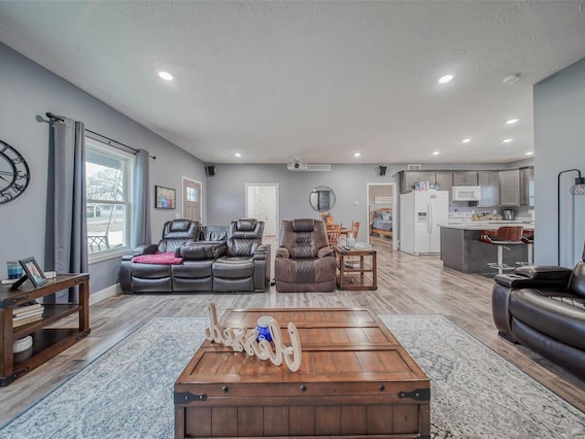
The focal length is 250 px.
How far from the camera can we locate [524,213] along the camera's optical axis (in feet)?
22.4

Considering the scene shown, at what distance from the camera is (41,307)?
2016mm

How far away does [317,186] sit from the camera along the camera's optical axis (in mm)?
7324

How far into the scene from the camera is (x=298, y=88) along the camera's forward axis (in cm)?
293

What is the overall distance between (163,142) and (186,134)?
672mm

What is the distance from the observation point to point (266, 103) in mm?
3350

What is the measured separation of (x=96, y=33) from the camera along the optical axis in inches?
80.4

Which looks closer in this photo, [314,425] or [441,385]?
[314,425]

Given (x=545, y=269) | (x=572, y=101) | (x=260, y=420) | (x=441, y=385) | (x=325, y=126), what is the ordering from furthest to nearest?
1. (x=325, y=126)
2. (x=572, y=101)
3. (x=545, y=269)
4. (x=441, y=385)
5. (x=260, y=420)

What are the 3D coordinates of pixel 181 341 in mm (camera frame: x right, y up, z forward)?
(-990, -1092, 2198)

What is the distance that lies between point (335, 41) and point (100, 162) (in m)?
3.50

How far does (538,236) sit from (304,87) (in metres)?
3.33

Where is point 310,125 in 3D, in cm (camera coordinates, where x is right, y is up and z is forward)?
(31, 160, 417)

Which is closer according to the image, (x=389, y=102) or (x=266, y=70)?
(x=266, y=70)

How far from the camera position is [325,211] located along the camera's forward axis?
717 cm

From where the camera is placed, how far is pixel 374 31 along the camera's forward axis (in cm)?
200

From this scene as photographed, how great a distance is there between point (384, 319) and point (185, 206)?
199 inches

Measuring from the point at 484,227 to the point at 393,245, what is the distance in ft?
10.1

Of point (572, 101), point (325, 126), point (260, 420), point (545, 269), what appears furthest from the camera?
point (325, 126)

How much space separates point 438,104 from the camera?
3.41 m

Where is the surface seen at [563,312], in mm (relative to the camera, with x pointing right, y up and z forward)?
(1818, -624, 1643)

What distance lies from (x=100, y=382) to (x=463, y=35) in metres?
3.84

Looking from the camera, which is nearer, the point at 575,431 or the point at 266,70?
the point at 575,431
